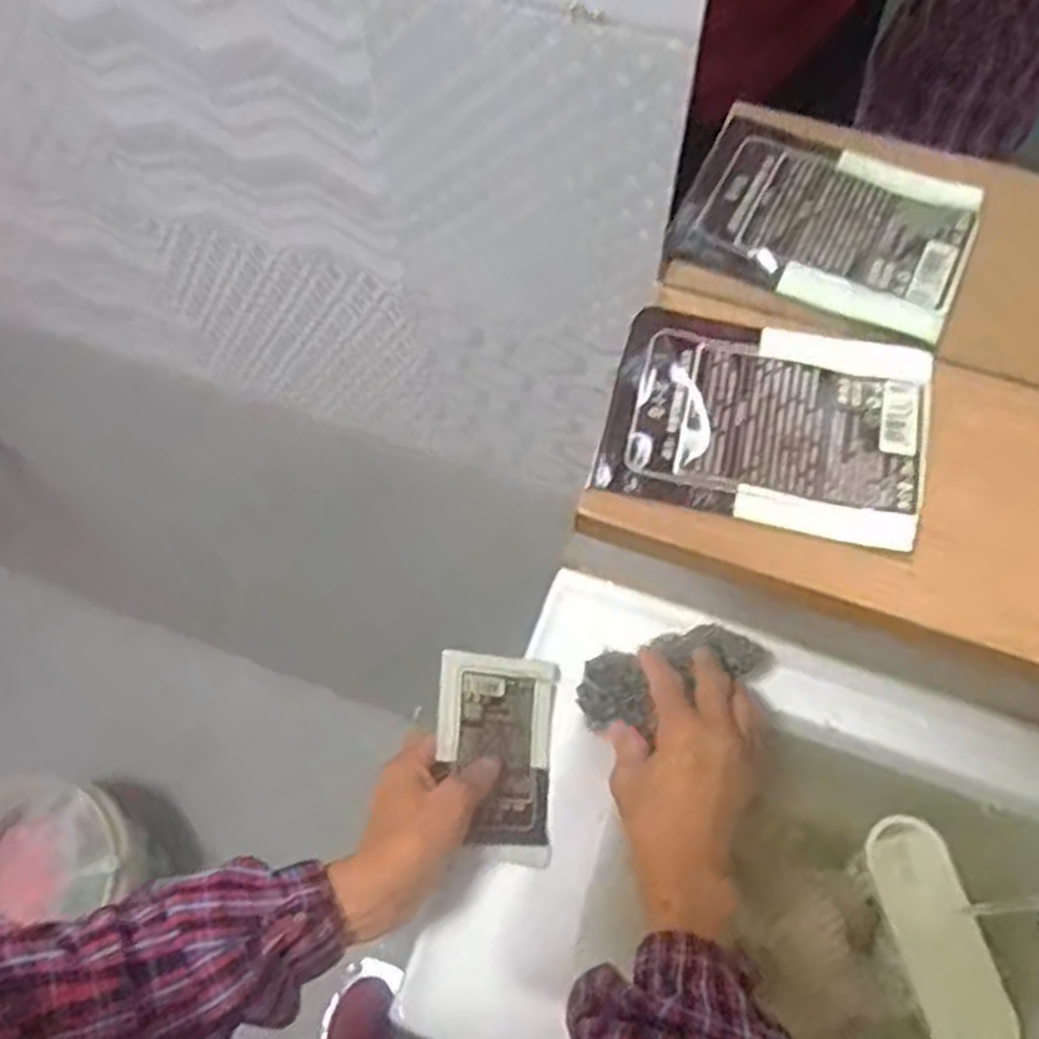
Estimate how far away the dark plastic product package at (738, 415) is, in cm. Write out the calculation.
Edge pixels: (613, 393), (926, 454)
True size ≈ 11.1 cm
Size in pixels = √((926 − 613)² + (454 − 393)²) = 319 px
Focal length ≈ 870 px
Distance = focal length × true size ÷ size in pixels = 870 × 11.1 ÷ 319 = 30.3 cm
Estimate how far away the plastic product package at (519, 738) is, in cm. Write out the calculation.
Edge pixels: (501, 656), (491, 859)
True size ≈ 13.1 cm
Size in pixels = √((501 − 491)² + (859 − 656)²) = 203 px
Distance = focal length × true size ÷ size in pixels = 870 × 13.1 ÷ 203 = 56.1 cm
